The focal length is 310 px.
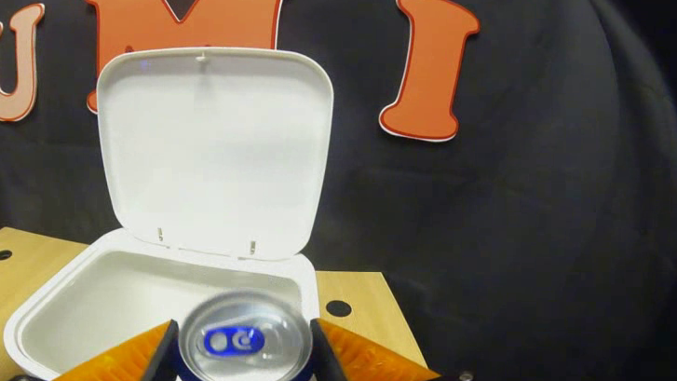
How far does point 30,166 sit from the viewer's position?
0.411 m

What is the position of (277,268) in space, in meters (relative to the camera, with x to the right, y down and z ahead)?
(-0.051, 0.079, 0.254)

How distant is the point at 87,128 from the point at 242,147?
0.450 metres

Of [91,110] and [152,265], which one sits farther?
[91,110]

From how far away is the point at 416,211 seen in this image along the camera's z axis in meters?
0.627

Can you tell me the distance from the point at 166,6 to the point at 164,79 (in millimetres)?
306

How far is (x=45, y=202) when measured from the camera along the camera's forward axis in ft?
1.534

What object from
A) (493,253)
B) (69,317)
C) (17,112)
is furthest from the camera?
(493,253)

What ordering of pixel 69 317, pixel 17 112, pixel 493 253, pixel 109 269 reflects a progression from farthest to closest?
1. pixel 493 253
2. pixel 17 112
3. pixel 109 269
4. pixel 69 317

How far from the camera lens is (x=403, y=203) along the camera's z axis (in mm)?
610

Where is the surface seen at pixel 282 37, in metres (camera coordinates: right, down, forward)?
(-0.067, -0.270, 0.406)

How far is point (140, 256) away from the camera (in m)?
0.237

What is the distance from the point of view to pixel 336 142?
51.9cm

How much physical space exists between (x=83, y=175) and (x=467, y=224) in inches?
34.33

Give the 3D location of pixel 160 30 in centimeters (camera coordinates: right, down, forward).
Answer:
(-25.6, -30.2, 35.1)

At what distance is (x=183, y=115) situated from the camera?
0.202m

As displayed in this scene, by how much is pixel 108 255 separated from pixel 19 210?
68.6 centimetres

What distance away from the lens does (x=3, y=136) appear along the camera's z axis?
0.349m

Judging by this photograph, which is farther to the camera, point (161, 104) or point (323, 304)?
point (323, 304)

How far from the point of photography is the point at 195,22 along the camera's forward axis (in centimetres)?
36.0

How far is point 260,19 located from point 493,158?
0.530 meters

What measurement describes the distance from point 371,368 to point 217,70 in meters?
0.222

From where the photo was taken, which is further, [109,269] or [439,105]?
[439,105]
